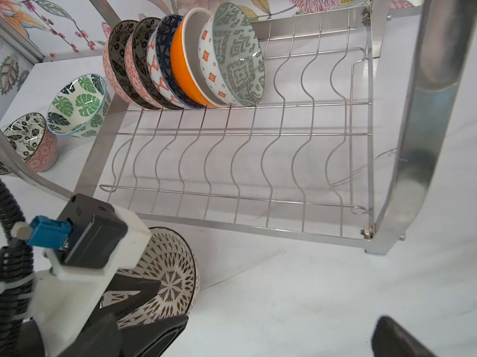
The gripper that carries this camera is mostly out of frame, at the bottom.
Q1. distance left right from fingers to the starburst bowl at column 176, row 280, in cm? A rough figure will do.
A1. left: 7 centimetres

Q2. fingers to the orange bowl at column 187, row 63 how far
Answer in cm. A rough figure will do.
A2. 28 centimetres

Q3. What's the approach-axis offset to the starburst bowl at column 176, row 280 from the fingertips, in cm? A rough figure will do.
A3. 13 centimetres

